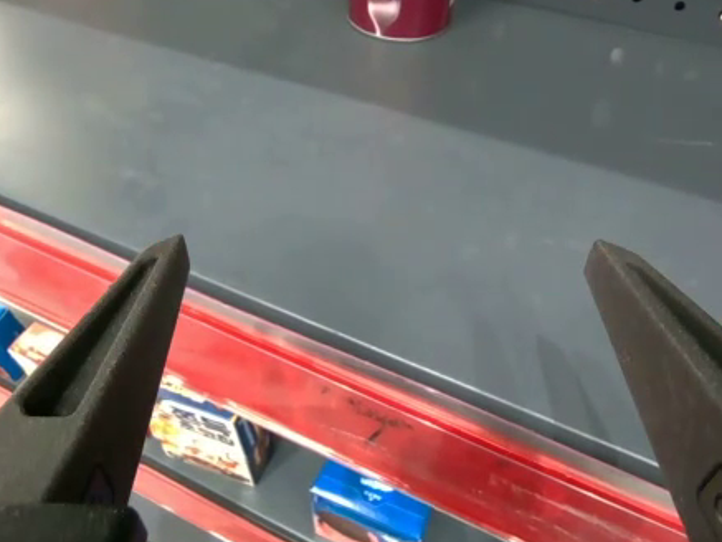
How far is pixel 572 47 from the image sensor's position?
327 mm

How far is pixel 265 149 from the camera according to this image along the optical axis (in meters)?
0.262

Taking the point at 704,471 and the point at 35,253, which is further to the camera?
the point at 35,253

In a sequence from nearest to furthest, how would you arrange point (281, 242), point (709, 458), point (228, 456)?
point (709, 458)
point (281, 242)
point (228, 456)

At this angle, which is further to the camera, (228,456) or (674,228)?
(228,456)

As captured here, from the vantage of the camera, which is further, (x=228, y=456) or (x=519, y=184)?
(x=228, y=456)

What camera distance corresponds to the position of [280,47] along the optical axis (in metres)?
0.319

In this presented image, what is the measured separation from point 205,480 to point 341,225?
40.3cm

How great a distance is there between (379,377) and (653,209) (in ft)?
0.508

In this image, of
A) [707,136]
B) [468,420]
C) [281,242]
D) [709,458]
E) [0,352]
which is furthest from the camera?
[0,352]

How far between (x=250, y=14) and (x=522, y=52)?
0.569 ft

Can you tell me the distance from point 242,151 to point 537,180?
14.3cm

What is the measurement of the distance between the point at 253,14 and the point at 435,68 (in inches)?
5.01

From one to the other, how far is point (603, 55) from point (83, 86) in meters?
0.302

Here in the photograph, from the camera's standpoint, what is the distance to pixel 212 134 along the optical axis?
268 millimetres

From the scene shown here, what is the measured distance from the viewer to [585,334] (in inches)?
8.09

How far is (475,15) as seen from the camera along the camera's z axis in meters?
0.346

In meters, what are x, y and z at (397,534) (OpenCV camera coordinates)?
(0.027, 0.198, 0.401)

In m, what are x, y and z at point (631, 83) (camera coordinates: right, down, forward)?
(0.155, -0.108, 0.307)

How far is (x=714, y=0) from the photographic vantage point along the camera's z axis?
332 millimetres

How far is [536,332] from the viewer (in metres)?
0.205

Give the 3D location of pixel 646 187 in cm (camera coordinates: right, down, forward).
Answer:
(13.6, -4.0, 25.6)

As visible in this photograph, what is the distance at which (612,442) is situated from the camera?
0.180 m
